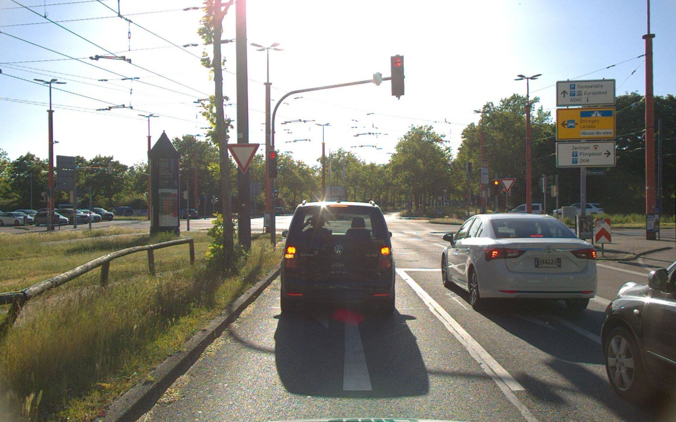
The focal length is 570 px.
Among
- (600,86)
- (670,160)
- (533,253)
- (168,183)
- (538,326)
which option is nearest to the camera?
(538,326)

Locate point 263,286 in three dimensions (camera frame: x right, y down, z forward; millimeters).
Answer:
(-1482, 1394, 10490)

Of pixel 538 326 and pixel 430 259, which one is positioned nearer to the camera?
pixel 538 326

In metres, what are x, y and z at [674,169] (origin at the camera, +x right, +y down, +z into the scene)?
(36.78, -4.05, 63.13)

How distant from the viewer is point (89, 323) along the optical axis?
558 cm

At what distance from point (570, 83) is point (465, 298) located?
50.5 ft

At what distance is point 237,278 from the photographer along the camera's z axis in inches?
444

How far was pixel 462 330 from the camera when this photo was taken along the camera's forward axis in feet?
23.9

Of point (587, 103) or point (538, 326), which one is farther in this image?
point (587, 103)

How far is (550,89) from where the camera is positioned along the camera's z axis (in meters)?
22.6

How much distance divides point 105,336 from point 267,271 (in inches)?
270

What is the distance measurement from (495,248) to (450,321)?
4.25ft

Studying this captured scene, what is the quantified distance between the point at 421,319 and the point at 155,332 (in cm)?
381

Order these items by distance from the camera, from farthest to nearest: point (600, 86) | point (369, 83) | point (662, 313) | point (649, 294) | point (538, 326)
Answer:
1. point (600, 86)
2. point (369, 83)
3. point (538, 326)
4. point (649, 294)
5. point (662, 313)

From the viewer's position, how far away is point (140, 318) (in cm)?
681

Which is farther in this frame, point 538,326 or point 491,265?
point 491,265

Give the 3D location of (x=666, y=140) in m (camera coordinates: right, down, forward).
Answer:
(34.98, -6.98, 61.63)

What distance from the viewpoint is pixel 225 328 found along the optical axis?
696 cm

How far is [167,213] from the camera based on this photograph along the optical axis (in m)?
29.8

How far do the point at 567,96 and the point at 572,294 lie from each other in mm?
16262

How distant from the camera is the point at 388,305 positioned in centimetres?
841

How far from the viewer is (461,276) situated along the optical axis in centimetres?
1028

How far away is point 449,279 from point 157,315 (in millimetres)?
6452
